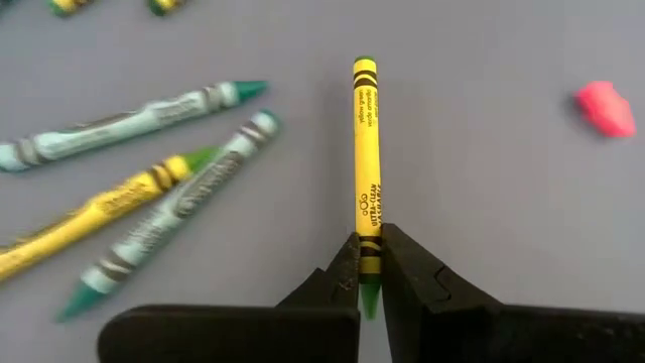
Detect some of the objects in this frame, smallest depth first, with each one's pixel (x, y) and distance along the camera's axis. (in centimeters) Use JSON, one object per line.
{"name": "teal crayon", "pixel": [102, 278], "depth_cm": 9.8}
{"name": "teal crayon", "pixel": [23, 153], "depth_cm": 10.5}

